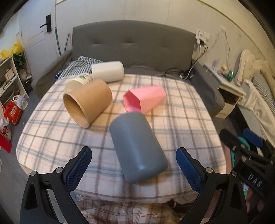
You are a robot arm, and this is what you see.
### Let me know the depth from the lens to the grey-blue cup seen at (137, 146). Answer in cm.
13.7 centimetres

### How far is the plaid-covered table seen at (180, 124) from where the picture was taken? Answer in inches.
9.8 inches

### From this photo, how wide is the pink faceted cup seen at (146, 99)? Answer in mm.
57 millimetres

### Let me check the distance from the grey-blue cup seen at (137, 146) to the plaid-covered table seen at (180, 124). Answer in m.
0.160 metres

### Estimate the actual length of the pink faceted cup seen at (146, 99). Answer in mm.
107 millimetres

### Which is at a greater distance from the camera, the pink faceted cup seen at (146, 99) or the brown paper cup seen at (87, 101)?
the pink faceted cup

